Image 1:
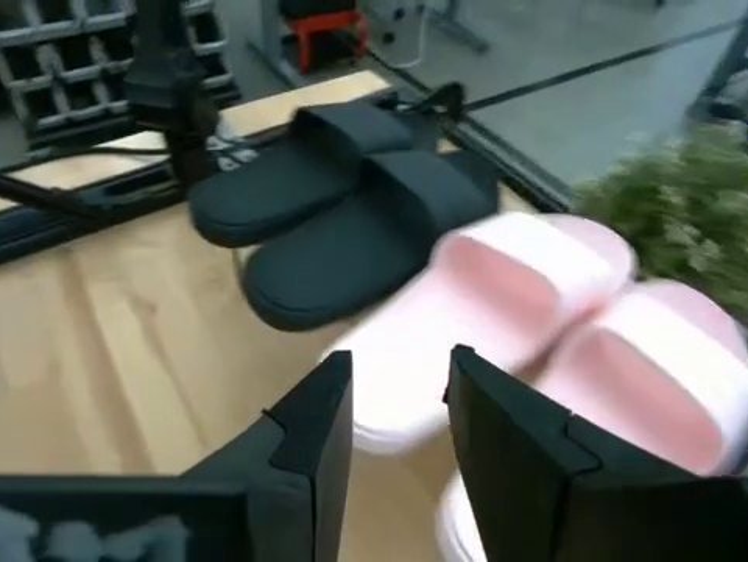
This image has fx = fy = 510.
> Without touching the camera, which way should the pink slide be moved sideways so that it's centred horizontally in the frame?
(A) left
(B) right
A
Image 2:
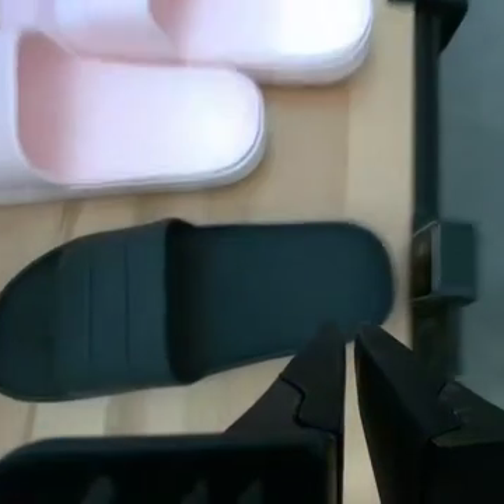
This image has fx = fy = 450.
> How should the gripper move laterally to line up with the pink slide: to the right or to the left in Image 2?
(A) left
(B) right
A
